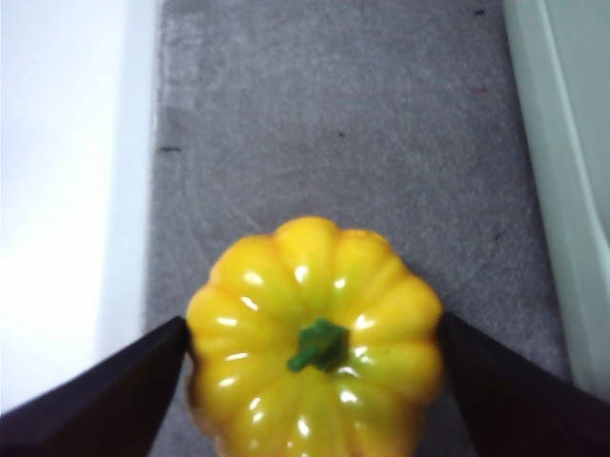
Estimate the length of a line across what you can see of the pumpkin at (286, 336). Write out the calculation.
Physical size ≈ 6.3 cm
Edges: (192, 336), (434, 336)
Apparent size = 434 - 192 = 242 px
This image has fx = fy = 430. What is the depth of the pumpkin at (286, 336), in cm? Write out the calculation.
Distance from the camera = focal length · physical size / apparent size = 430 · 6.3 / 242 = 11.2 cm
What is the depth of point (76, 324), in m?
0.169
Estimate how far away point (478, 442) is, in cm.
10.0
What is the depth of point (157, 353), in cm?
10.3
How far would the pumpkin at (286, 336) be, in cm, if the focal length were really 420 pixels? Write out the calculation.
Distance from the camera = focal length · physical size / apparent size = 420 · 6.3 / 242 = 10.9 cm
